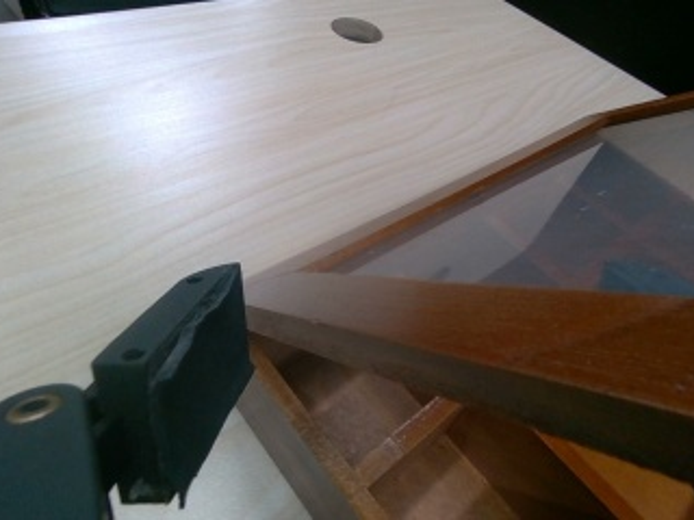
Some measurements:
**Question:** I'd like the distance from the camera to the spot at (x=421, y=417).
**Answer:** 152 millimeters

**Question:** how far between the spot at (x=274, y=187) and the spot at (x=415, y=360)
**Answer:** 224 millimeters

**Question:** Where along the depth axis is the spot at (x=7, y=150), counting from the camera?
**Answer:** 267 millimeters

